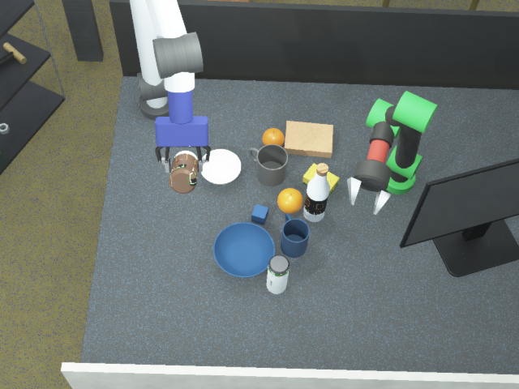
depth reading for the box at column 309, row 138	2.15 m.
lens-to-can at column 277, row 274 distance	1.81 m.
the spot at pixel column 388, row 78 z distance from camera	2.35 m.
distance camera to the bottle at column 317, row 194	1.91 m.
